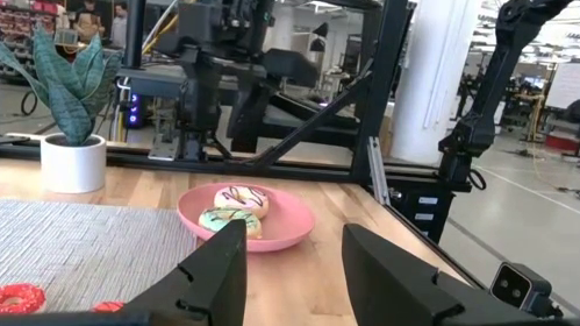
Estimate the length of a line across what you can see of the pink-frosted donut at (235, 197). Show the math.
Real size ≈ 7.8 cm
Edge pixels: (216, 192), (267, 206)
Apparent size = sqrt((267 - 216)^2 + (206 - 192)^2) = 53 px
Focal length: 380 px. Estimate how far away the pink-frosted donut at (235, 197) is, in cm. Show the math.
Distance = focal length * real size / apparent size = 380 * 7.8 / 53 = 55.9 cm
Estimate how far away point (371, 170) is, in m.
0.81
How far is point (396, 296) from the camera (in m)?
0.07
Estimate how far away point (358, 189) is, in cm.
77.9
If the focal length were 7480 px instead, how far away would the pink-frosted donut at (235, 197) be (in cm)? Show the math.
Distance = focal length * real size / apparent size = 7480 * 7.8 / 53 = 1100.8 cm
